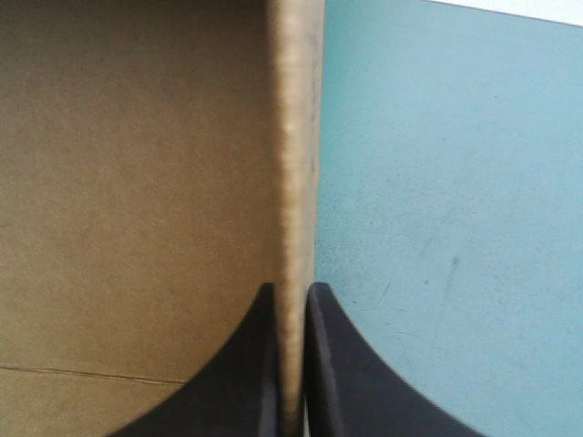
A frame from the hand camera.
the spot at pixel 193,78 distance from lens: 159 millimeters
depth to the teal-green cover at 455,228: 468 millimeters
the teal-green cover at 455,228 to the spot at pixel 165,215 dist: 367 millimeters
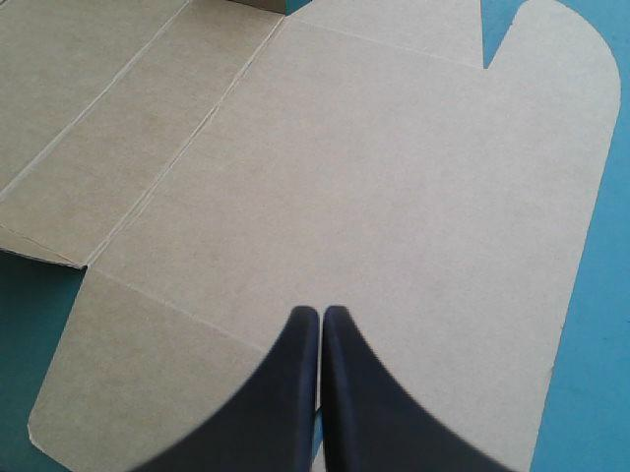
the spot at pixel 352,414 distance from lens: 74 millimeters
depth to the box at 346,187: 340 millimeters
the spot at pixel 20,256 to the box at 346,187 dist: 223 millimeters
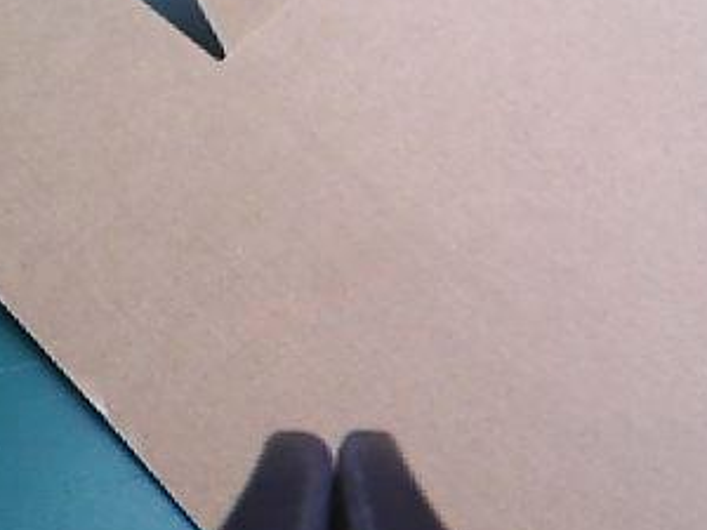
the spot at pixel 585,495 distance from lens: 303 millimeters
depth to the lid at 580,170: 340 millimeters
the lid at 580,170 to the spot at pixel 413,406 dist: 85 millimeters
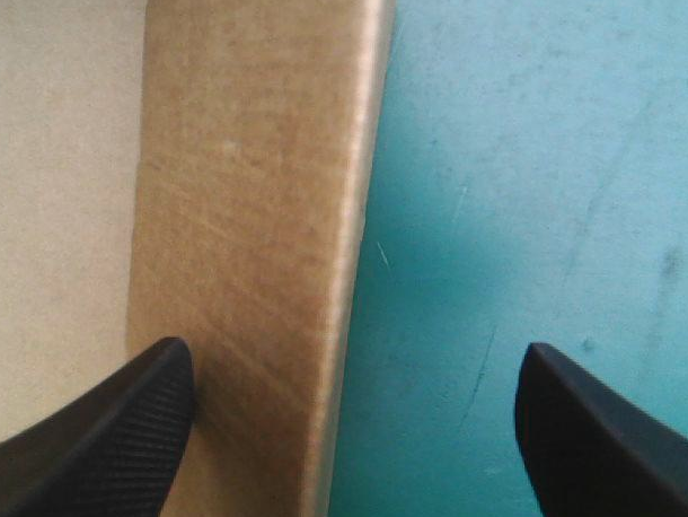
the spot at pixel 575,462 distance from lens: 96 millimeters
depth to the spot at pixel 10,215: 202 millimeters
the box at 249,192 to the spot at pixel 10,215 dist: 136 millimeters
